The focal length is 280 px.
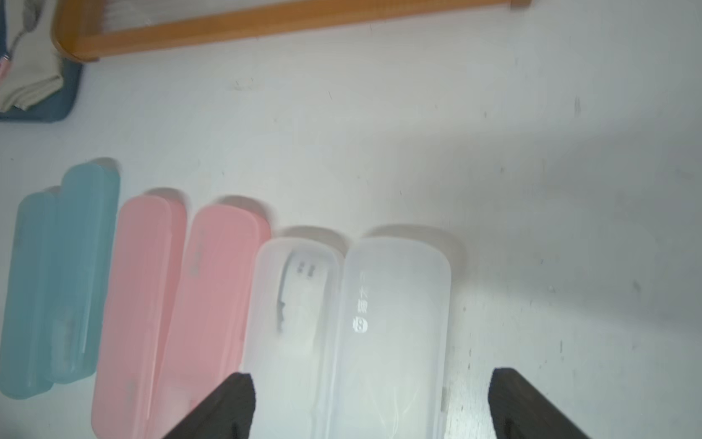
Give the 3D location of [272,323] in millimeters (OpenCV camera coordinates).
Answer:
(-64, 79, 229)

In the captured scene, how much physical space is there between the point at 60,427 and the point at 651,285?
0.525 metres

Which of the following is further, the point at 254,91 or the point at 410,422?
the point at 254,91

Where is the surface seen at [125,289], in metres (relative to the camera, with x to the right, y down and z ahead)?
(-0.223, 0.065, 0.276)

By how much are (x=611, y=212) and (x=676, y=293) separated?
5.0cm

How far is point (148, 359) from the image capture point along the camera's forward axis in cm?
25.6

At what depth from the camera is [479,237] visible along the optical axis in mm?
189

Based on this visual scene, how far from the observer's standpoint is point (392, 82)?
0.218m

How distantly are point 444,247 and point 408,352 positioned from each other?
7.2 cm

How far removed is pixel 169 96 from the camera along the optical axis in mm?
296

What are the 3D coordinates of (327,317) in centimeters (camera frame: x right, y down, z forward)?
(-1.8, 7.0, 21.6)

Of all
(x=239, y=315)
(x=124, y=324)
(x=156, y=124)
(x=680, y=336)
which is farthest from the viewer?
(x=156, y=124)

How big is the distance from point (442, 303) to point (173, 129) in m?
0.300

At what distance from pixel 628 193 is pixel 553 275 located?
6.1 cm

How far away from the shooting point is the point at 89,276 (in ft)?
0.980

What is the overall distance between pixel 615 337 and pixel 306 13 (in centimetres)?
29.0

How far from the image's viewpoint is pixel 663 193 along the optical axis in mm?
161

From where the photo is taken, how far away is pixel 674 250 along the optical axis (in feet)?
0.516

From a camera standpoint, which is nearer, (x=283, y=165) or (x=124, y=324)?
(x=283, y=165)

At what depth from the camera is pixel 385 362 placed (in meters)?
0.199

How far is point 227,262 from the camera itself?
249 millimetres

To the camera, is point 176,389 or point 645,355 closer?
point 645,355

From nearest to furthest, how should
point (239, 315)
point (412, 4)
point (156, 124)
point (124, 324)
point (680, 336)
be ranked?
point (680, 336), point (412, 4), point (239, 315), point (124, 324), point (156, 124)
